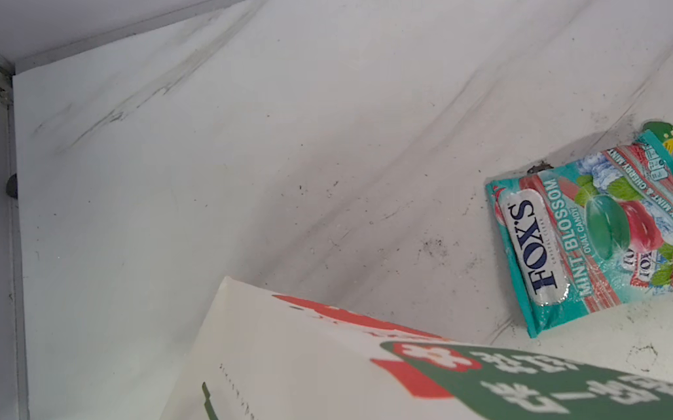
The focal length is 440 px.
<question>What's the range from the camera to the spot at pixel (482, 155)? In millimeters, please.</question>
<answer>421</answer>
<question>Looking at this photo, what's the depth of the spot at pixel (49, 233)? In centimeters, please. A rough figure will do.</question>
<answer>48</answer>
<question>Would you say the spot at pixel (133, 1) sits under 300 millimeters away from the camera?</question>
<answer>nope</answer>
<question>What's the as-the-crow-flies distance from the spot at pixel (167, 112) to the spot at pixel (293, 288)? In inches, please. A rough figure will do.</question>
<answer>9</answer>
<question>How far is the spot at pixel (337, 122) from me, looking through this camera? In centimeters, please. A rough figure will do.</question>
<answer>46</answer>
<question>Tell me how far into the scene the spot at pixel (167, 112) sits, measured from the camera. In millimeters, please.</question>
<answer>499</answer>
